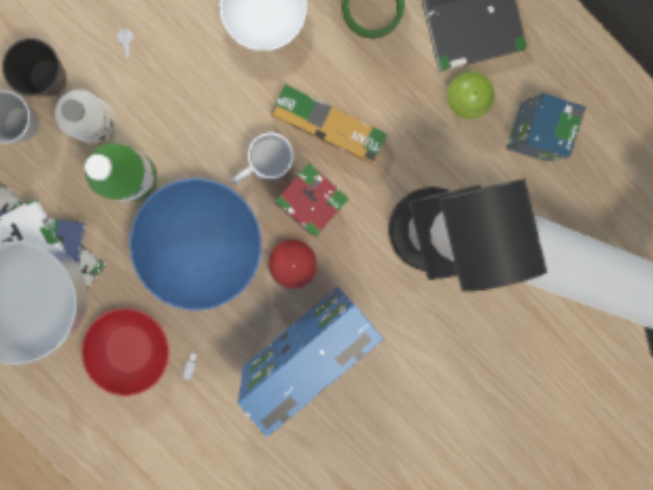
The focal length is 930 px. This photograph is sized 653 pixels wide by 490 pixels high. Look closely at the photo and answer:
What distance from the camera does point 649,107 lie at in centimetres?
147.7

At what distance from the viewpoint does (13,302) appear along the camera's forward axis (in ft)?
4.432

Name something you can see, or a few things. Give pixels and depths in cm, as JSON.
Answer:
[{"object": "cup", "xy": [32, 68], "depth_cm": 140.8}, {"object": "bowl", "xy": [263, 7], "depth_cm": 142.8}, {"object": "mug", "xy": [268, 158], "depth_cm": 143.7}]

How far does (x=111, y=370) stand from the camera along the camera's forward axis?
4.688ft

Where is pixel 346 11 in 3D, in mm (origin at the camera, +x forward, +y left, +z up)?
(1417, -30, 355)

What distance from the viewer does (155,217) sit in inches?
55.27

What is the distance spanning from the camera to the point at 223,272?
1.430 meters

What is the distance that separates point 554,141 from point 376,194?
0.278 m

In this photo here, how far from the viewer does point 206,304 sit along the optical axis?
1383 mm

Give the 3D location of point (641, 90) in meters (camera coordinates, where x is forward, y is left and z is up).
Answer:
(1.475, -0.489, 0.241)

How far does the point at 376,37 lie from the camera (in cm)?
143.2

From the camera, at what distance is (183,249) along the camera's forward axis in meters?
1.433
